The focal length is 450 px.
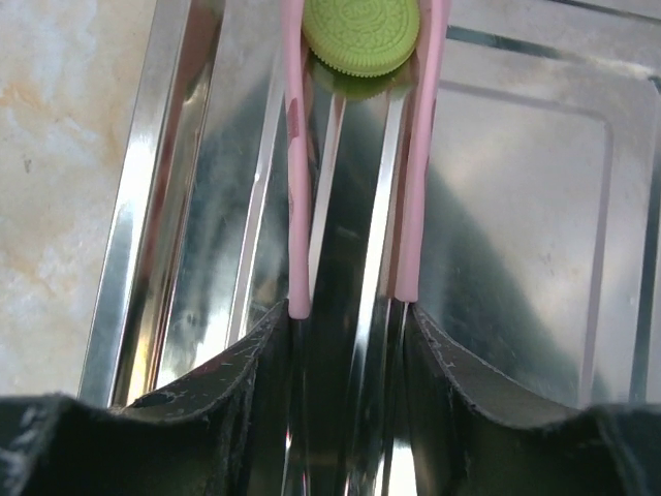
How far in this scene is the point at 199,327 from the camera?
15.7cm

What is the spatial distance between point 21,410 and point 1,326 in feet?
0.490

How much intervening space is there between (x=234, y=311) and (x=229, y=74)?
85 mm

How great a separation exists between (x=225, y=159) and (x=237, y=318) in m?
0.056

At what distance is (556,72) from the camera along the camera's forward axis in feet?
0.551

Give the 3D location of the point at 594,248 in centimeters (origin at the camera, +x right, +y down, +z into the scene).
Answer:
(10.1, 0.0, 16.3)

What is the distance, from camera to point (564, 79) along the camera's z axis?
6.61 inches

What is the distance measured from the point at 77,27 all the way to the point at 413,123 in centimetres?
12.5

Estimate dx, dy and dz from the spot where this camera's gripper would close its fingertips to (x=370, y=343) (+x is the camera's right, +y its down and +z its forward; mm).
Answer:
(7, 12, 8)

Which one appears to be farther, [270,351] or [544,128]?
[544,128]

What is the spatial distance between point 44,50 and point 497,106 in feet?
0.542

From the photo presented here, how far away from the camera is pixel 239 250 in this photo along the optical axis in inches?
6.28

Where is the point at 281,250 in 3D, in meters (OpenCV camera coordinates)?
(-0.017, 0.001, 0.160)

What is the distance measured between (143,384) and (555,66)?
0.629ft

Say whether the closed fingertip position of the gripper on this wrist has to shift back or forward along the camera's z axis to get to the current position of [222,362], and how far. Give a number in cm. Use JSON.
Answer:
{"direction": "back", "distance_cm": 5.3}

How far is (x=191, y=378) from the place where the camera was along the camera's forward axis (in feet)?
0.290

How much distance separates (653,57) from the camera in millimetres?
169

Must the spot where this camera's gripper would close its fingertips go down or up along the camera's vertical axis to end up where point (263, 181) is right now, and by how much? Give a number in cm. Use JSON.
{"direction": "up", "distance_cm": 4.5}

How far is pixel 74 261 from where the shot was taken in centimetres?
15.8

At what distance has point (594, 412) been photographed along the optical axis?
3.3cm

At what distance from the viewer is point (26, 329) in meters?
0.156

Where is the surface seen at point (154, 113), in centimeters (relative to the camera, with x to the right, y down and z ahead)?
(-6.2, -4.8, 16.3)

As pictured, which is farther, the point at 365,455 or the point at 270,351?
the point at 365,455

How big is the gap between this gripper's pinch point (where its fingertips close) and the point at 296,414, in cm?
4.1
